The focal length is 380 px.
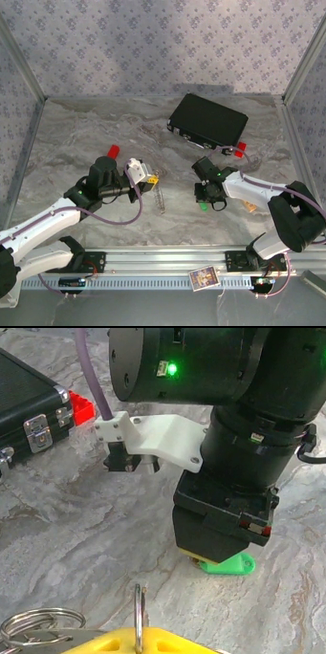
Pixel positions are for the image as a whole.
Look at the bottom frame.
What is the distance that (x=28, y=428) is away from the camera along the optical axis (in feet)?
1.288

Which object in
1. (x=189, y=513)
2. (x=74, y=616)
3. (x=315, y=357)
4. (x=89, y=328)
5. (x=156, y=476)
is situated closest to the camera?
(x=315, y=357)

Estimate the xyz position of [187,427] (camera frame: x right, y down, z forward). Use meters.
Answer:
(0.018, -0.047, 0.280)

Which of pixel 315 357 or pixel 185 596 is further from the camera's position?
pixel 185 596

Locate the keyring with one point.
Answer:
(136, 609)

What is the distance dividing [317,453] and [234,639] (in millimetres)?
251

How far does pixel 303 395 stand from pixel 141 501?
21.2 cm

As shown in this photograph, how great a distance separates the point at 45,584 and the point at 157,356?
0.227m

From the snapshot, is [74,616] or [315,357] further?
[74,616]

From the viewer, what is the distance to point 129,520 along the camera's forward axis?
1.207ft

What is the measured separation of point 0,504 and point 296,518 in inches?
11.81

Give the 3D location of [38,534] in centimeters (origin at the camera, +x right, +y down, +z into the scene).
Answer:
(-12.1, 4.3, 35.4)

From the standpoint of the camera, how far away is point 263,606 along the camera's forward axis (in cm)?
30.5

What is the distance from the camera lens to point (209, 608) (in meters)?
0.303

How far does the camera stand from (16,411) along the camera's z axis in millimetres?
383

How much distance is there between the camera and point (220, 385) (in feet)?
0.607

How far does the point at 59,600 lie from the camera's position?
30.5 cm

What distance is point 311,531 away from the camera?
362mm
